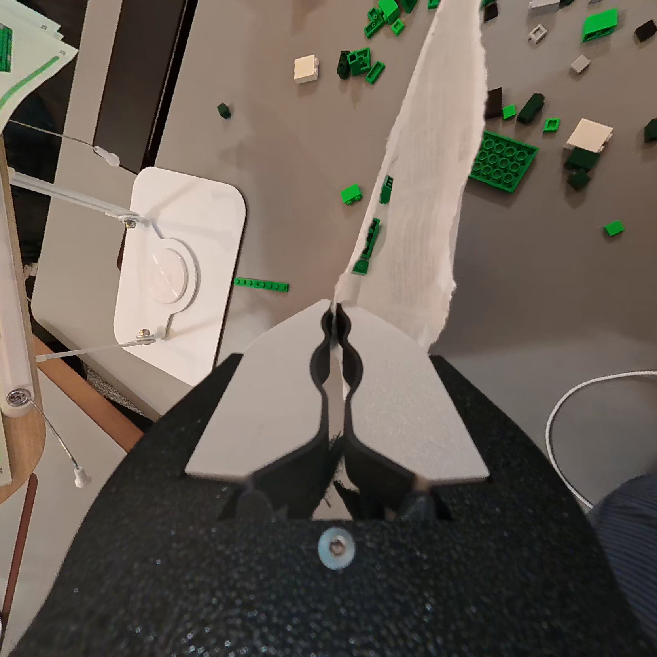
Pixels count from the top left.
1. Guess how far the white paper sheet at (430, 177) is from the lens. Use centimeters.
around 11.2 centimeters
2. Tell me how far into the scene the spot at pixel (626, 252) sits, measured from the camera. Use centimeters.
around 20.9 centimeters
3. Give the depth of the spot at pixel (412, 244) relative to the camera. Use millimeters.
around 125 millimeters
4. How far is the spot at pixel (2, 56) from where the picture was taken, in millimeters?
around 177 millimeters
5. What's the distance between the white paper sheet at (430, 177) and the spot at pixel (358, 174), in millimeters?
around 185 millimeters
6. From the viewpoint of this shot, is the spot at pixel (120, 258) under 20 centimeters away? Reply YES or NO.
NO
